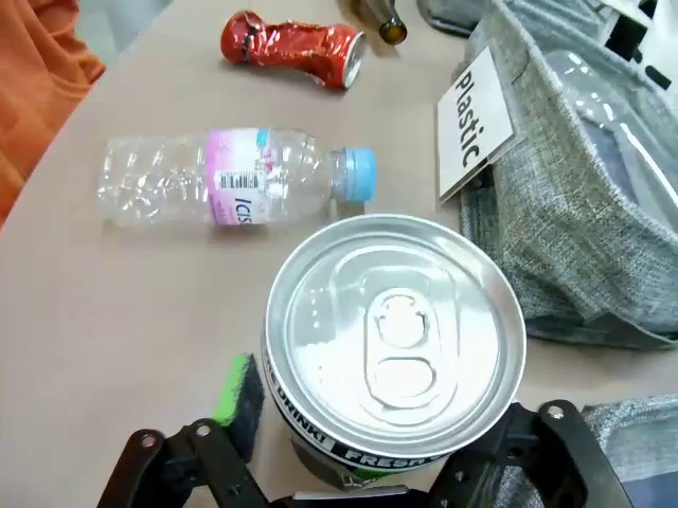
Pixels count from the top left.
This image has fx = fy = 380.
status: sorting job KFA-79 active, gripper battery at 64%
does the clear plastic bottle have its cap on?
yes, the bottle has its cap on.
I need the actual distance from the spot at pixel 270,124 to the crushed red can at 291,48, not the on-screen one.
74 millimetres
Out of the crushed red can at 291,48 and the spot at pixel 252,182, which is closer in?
the spot at pixel 252,182
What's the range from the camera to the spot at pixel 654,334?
164 millimetres
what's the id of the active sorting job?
the active sorting job is KFA-79.
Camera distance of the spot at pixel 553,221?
160 millimetres
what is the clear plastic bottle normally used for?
holding drinks
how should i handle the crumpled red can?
grip it gently and watch for sharp edges
